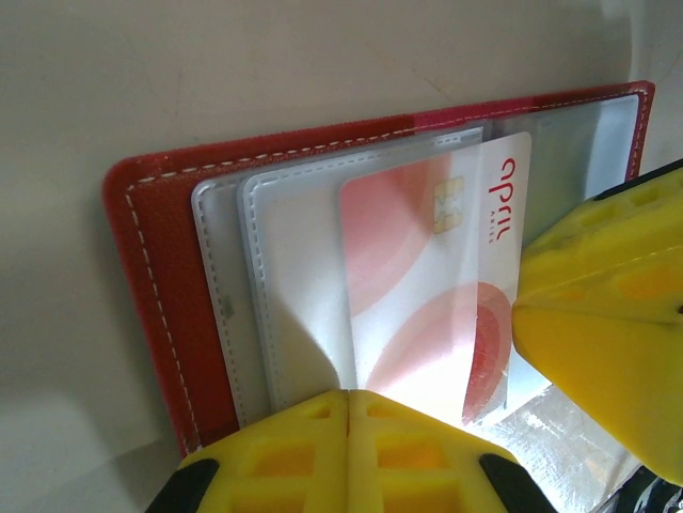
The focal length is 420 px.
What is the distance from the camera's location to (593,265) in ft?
0.317

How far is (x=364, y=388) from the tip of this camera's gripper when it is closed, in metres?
0.006

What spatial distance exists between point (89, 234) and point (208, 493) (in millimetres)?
41

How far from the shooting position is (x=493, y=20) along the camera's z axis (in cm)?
9.3

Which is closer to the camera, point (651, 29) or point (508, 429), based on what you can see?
point (651, 29)

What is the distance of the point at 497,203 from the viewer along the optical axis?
10.0 cm

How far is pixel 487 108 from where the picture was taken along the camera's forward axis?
0.097 metres

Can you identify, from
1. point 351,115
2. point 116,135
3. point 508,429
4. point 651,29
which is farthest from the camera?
point 508,429

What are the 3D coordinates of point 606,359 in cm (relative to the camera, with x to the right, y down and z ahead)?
(5.3, 2.1, 8.3)

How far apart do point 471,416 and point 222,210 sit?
0.319ft

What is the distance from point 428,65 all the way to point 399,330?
57 mm

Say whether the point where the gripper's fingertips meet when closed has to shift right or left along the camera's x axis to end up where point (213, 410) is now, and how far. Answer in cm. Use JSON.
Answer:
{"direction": "left", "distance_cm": 2.5}

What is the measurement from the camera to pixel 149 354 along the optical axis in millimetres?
69

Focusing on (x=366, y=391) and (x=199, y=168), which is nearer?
(x=199, y=168)

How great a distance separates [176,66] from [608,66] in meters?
0.124

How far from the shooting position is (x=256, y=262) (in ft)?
0.229

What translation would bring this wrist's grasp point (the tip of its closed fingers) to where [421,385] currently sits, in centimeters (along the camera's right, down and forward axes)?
(1.8, -0.3, 1.1)

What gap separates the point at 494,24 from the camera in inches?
3.69

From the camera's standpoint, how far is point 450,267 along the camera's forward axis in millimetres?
97

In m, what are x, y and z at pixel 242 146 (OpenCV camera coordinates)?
(-0.016, -0.018, 0.069)

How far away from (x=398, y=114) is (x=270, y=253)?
4.1 cm

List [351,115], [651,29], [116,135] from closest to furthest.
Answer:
[116,135]
[351,115]
[651,29]

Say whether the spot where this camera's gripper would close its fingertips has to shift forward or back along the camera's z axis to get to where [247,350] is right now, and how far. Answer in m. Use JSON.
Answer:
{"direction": "back", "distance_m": 0.019}

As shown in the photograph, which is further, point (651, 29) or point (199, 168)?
point (651, 29)

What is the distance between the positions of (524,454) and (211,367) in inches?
6.08

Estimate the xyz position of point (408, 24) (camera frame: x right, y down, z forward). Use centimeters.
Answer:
(1.3, -4.5, 8.2)

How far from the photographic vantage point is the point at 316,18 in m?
0.071
